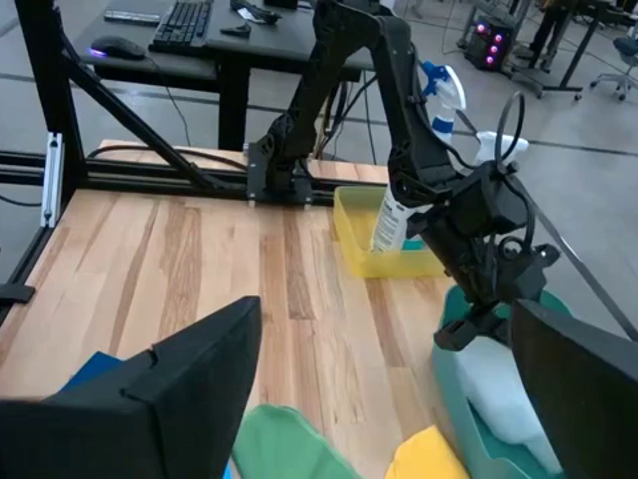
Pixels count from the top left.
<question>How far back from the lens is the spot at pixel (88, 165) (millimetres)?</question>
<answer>Roughly 826 millimetres.</answer>
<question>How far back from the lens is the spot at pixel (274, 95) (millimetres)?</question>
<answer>Roughly 3307 millimetres.</answer>
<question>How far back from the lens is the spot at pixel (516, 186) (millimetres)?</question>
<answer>Roughly 452 millimetres.</answer>
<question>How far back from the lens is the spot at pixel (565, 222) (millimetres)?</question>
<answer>Roughly 2776 millimetres.</answer>
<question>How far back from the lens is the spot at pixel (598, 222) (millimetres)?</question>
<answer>Roughly 2849 millimetres.</answer>
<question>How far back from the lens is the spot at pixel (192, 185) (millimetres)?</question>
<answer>Roughly 834 millimetres.</answer>
